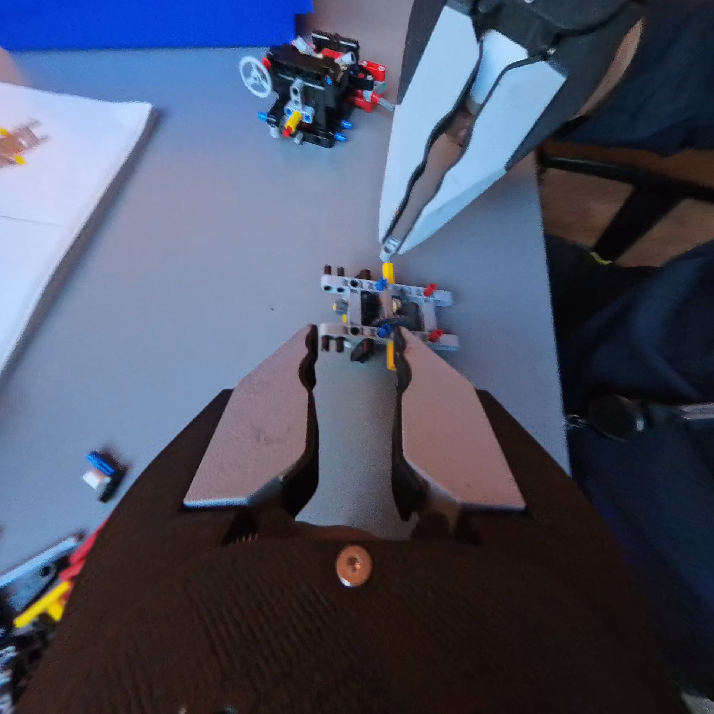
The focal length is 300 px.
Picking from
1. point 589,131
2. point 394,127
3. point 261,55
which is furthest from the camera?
point 261,55

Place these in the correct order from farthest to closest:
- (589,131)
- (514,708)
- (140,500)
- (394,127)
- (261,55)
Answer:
(261,55)
(589,131)
(394,127)
(140,500)
(514,708)

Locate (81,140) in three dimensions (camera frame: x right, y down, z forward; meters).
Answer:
(-0.217, -0.171, 0.236)

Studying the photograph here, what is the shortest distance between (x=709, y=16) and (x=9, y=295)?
47.4 cm

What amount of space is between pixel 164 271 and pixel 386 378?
0.550 ft

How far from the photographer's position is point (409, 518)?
16.0 centimetres

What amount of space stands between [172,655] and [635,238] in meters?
0.59

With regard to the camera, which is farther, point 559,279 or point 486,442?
point 559,279

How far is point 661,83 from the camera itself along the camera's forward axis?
0.21 metres

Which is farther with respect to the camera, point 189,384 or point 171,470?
point 189,384

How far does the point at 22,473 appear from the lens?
6.23 inches

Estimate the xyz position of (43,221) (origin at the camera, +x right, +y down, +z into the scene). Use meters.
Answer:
(-0.217, -0.094, 0.208)

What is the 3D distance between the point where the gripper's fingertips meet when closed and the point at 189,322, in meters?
0.12

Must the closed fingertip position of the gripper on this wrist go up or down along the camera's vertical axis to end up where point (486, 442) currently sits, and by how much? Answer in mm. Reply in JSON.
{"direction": "down", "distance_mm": 37}

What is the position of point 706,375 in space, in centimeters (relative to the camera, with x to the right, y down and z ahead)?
(19.9, 1.1, 17.1)

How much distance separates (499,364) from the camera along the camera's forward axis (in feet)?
0.64

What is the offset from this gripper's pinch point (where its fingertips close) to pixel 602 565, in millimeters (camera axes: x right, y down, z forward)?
(44, 52, -99)

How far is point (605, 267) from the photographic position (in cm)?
34.7

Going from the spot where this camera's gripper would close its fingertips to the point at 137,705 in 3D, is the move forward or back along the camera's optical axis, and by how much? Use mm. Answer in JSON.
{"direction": "back", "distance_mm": 115}

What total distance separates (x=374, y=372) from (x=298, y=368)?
9.3 cm

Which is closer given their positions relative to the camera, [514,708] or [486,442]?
[514,708]

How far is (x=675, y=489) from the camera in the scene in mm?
169

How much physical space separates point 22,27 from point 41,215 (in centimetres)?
20.5

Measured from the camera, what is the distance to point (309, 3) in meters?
0.27

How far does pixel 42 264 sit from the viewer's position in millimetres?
196

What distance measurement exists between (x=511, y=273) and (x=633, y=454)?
14.1cm

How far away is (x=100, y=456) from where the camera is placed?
0.524ft
